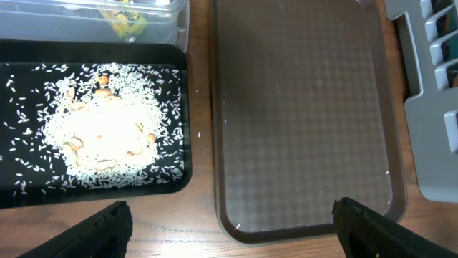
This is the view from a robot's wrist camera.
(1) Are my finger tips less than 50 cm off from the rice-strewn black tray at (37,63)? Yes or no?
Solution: yes
